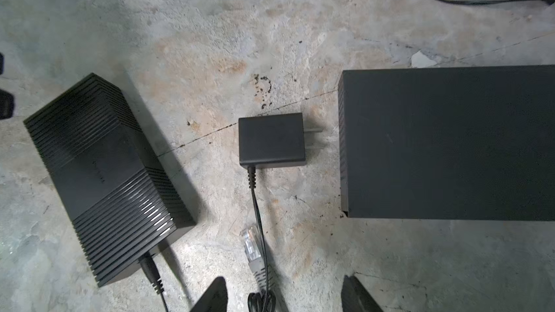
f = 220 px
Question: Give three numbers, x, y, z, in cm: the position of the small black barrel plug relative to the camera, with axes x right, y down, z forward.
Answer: (-9.8, 7.3, 16.0)

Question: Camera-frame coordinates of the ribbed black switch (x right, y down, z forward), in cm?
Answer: (-13.2, 1.2, 16.4)

